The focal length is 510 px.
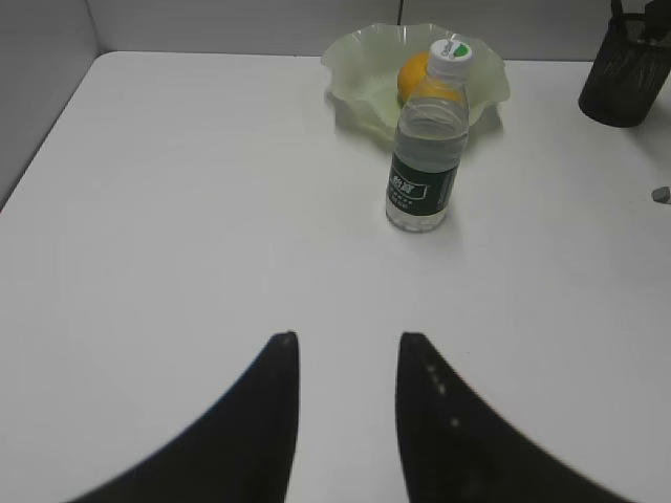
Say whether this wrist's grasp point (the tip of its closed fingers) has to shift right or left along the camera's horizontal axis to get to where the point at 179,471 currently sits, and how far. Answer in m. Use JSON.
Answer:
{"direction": "left", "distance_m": 0.023}

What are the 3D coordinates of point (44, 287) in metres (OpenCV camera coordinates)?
(-0.238, 0.044, 0.426)

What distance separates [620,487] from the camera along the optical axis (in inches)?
13.05

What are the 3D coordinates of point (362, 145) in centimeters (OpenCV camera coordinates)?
(3.0, -9.8, 57.0)

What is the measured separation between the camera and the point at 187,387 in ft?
1.211

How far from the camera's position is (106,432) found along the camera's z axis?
13.63 inches

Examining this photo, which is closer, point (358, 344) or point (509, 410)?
point (509, 410)

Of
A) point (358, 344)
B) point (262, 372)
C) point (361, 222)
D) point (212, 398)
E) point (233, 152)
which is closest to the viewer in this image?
point (262, 372)

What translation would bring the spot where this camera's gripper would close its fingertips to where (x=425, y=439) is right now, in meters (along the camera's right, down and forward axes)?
(0.013, 0.000, -0.031)

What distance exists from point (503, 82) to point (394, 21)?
18.8cm

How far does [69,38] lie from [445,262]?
508 mm

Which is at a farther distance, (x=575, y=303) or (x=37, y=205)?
(x=37, y=205)

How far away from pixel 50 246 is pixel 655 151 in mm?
623

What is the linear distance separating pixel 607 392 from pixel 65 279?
431mm

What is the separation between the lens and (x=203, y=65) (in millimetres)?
677

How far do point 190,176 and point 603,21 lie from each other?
0.565m

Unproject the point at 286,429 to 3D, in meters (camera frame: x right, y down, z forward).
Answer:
(-0.009, 0.038, 0.100)

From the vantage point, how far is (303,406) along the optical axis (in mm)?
362

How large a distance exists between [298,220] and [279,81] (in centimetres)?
25.2

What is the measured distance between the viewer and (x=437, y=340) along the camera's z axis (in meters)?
0.402

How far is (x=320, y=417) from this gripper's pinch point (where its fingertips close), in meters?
0.254

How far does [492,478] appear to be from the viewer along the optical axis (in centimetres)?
6.5

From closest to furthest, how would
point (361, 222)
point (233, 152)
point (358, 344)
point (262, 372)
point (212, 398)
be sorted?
1. point (262, 372)
2. point (212, 398)
3. point (358, 344)
4. point (361, 222)
5. point (233, 152)

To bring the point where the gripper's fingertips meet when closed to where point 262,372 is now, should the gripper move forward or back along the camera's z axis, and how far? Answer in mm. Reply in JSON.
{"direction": "back", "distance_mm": 23}

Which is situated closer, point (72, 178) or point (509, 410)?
point (509, 410)

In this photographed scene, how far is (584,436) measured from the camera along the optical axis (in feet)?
1.161

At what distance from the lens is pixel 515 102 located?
638 millimetres
